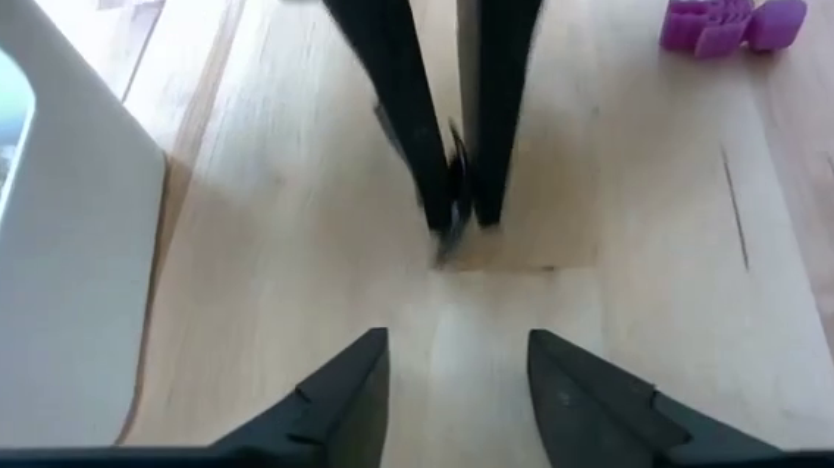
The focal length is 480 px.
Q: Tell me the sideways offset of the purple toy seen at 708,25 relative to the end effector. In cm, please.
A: 7.2 centimetres right
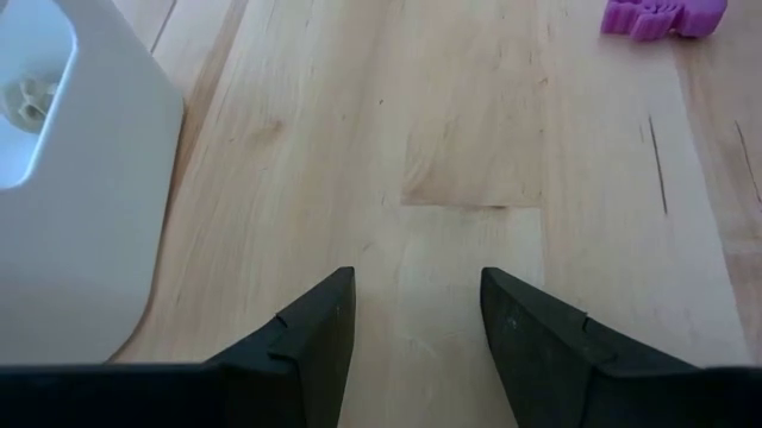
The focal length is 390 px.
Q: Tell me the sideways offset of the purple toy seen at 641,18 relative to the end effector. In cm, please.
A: 7.7 centimetres right
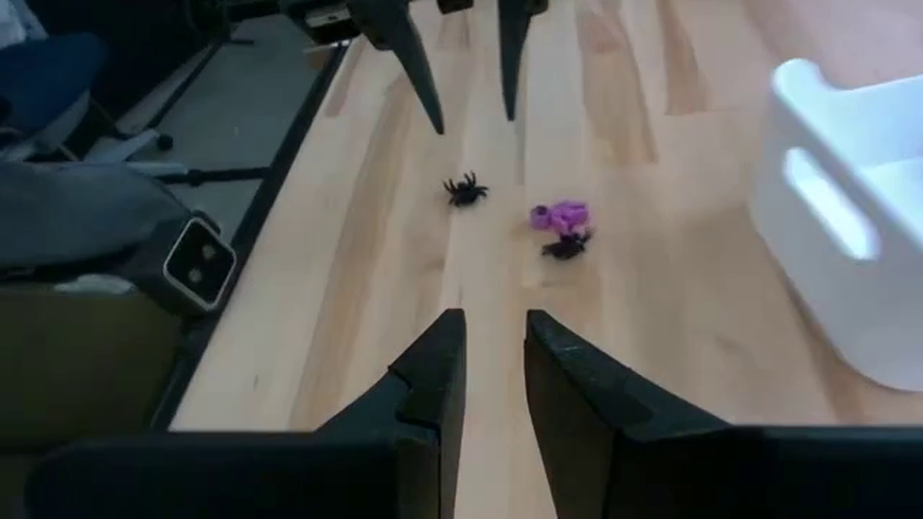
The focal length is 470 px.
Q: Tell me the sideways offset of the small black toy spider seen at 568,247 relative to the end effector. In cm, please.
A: 5.2 centimetres right
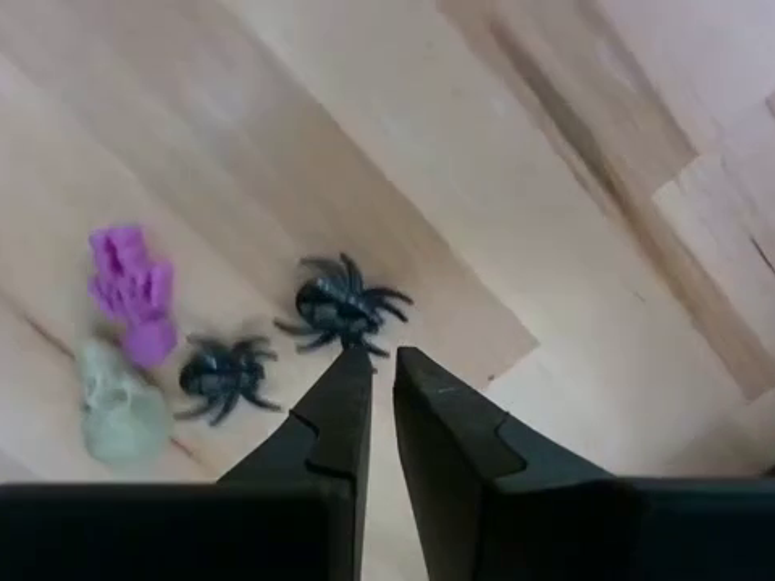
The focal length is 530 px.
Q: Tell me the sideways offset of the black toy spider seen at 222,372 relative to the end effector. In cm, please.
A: 4.3 centimetres left
